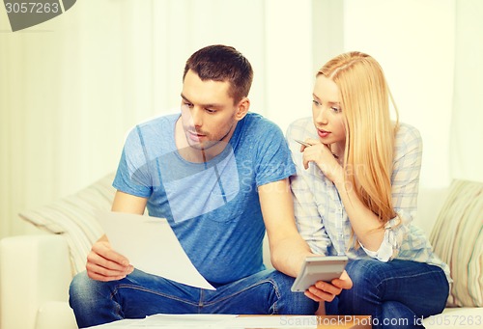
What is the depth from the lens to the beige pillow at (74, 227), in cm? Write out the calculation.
Edges: (19, 216), (114, 175)
Actual size parallel to the image plane: about 26.1 cm
Size in pixels = sqrt((114 - 19)^2 + (216 - 175)^2) = 103 px
Focal length: about 1230 px
Depth = focal length * actual size / size in pixels = 1230 * 26.1 / 103 = 311.7 cm
